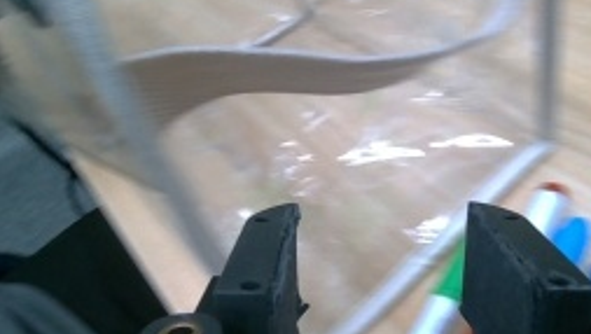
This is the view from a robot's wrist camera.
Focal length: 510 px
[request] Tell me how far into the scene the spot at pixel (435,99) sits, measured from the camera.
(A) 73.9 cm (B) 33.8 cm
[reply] B
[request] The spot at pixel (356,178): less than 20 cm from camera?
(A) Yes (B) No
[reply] B
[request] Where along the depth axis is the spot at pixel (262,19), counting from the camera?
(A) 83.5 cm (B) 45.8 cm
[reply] B
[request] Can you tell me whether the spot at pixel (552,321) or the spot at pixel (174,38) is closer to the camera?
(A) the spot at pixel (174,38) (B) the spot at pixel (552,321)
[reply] B
